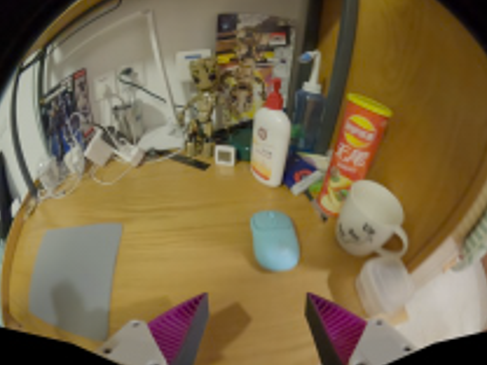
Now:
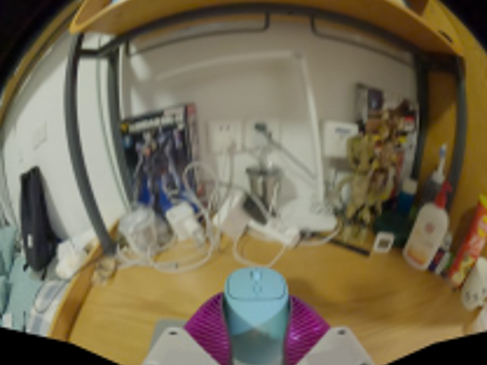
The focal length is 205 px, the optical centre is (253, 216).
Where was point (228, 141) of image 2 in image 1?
[104, 89]
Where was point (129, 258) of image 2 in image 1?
[42, 195]
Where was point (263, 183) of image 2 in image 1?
[124, 117]
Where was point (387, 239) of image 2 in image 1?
[227, 151]
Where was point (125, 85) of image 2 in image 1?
[47, 70]
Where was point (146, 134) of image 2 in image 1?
[52, 102]
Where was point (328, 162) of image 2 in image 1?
[190, 88]
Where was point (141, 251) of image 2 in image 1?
[48, 188]
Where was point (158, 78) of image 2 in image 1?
[65, 58]
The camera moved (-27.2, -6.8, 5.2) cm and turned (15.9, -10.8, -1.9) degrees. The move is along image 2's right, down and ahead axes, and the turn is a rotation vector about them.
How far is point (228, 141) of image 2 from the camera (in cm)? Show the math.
Match in image 1: (104, 89)
Lens distortion: too large to triangulate
Estimated depth ≈ 48.8 cm
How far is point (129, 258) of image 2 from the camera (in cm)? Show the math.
Match in image 1: (42, 195)
Lens distortion: too large to triangulate
Estimated depth ≈ 41.2 cm
